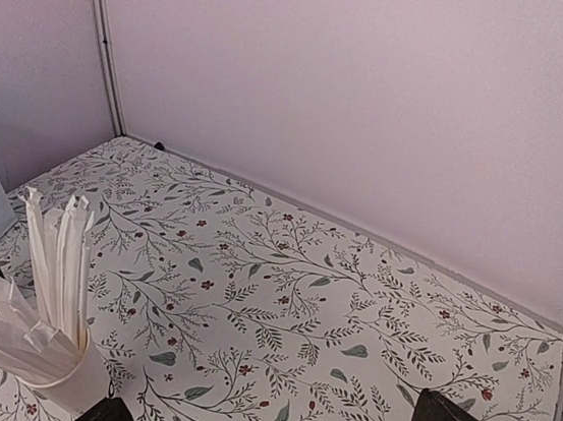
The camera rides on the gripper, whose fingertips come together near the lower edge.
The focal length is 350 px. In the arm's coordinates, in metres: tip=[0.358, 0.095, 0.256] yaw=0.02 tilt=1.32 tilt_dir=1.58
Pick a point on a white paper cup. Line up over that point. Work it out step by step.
White paper cup: at (81, 388)
Going straight down, the gripper lands: below the picture
Gap right in the picture ≈ -0.166 m
Gap up in the picture ≈ 0.082 m
Picture right, in the arm's axes = (cos(yaw), sin(yaw)) = (cos(0.02), sin(0.02)) = (1.000, 0.020)
Picture up, in the arm's axes = (-sin(yaw), cos(yaw)) = (-0.020, 1.000)
Move = gap right × picture right + gap up × picture up = -0.166 × (1.000, 0.020) + 0.082 × (-0.020, 1.000) = (-0.168, 0.079) m
New position = tip + move = (0.358, 0.095) + (-0.168, 0.079) = (0.190, 0.174) m
Distance to move = √((-0.168)² + 0.079²) = 0.186 m
Lined up to begin with (within 0.02 m)? 0.186 ≥ 0.02, so no
